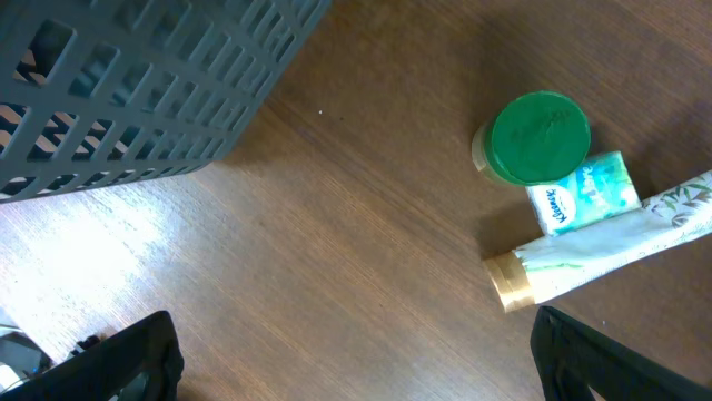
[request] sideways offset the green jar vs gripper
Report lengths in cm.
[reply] right 12.1
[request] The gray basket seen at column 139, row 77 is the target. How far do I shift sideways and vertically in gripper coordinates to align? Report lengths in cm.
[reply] left 11.1 and up 4.8
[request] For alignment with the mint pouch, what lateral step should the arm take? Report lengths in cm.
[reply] right 19.6
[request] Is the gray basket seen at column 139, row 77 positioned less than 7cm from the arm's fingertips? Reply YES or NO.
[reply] NO.
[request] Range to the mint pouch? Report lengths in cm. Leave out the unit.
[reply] 29.7
